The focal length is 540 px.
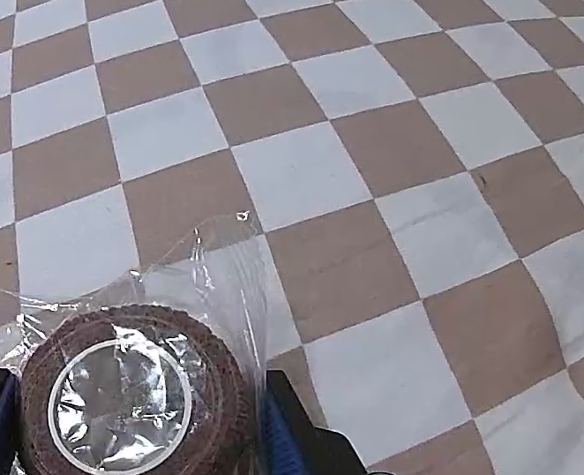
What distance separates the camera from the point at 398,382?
0.477 ft

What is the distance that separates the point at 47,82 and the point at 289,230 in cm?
13.0

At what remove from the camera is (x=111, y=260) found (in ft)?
0.534

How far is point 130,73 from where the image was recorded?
216mm

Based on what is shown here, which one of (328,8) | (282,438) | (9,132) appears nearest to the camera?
(282,438)

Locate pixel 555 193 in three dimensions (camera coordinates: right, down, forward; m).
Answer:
(0.100, -0.016, 0.186)

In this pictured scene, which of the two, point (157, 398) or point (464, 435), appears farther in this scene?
point (464, 435)

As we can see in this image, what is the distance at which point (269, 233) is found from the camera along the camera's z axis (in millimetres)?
171

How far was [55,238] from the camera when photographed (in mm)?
166

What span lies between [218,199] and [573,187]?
0.134 m

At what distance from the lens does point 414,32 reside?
23.6cm

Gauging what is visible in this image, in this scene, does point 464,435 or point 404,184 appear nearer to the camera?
point 464,435

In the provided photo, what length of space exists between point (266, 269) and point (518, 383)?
0.084 m

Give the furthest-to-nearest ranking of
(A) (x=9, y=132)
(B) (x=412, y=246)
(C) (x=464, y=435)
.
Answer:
(A) (x=9, y=132) → (B) (x=412, y=246) → (C) (x=464, y=435)

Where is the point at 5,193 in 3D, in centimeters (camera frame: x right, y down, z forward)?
(-10.3, -1.6, 17.7)

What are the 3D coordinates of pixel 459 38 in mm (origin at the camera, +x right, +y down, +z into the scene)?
(83, -90, 236)

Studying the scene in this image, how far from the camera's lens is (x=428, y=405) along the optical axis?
0.465ft

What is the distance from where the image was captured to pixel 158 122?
0.198 meters

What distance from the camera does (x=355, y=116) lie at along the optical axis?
0.663 ft

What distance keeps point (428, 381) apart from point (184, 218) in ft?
0.297

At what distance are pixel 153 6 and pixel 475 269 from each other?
0.193 metres

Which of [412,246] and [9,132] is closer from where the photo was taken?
[412,246]

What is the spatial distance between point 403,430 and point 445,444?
0.041ft
